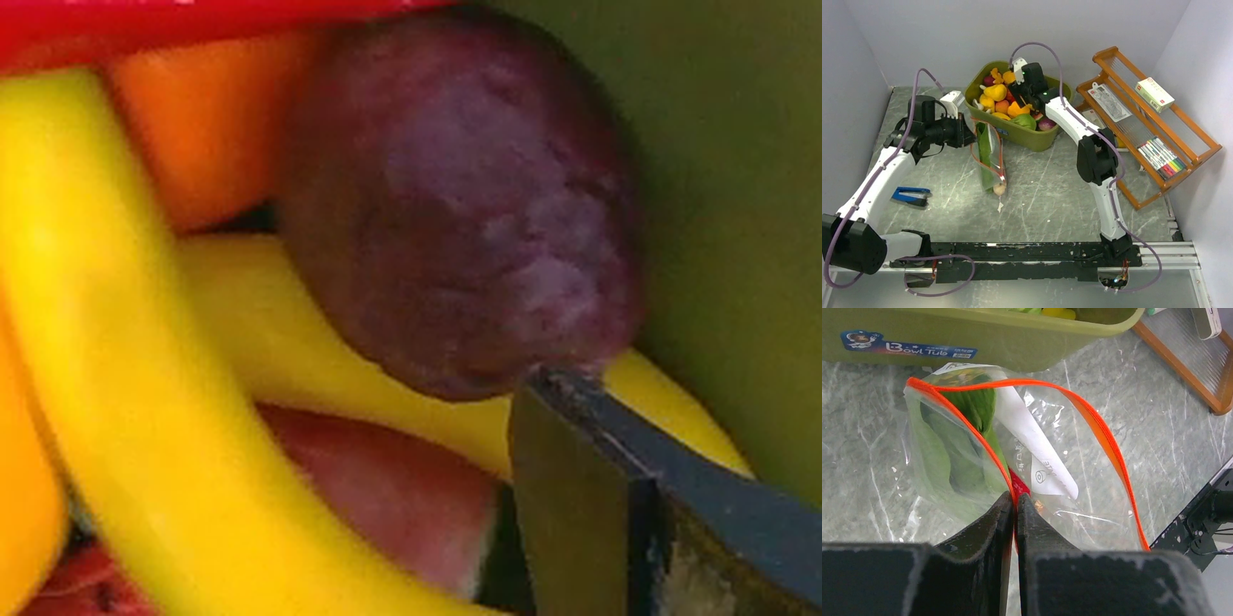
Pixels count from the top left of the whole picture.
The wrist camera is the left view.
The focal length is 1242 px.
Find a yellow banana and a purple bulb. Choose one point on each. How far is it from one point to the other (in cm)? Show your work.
Yellow banana: pixel (180, 468), depth: about 19.8 cm
Purple bulb: pixel (455, 195), depth: about 18.6 cm
Gap across the image: about 6.0 cm
Depth gap = 19.8 - 18.6 = 1.2 cm
Straight-line distance = sqrt(gap across the image^2 + depth gap^2) = sqrt(6.0^2 + 1.2^2) = 6.1 cm
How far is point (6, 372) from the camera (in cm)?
19.4
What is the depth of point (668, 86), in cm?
19.3
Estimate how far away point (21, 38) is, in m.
0.186
